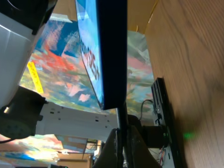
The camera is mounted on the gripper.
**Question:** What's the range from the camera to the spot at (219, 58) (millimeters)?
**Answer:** About 302 millimeters

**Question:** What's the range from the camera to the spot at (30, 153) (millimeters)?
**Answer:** About 3373 millimeters

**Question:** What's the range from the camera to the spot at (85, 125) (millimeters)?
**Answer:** About 359 millimeters

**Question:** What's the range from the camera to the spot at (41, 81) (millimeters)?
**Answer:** About 1206 millimeters

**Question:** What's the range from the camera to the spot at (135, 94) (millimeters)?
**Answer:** About 1324 millimeters

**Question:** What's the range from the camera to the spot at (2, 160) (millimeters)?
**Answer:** About 3536 millimeters

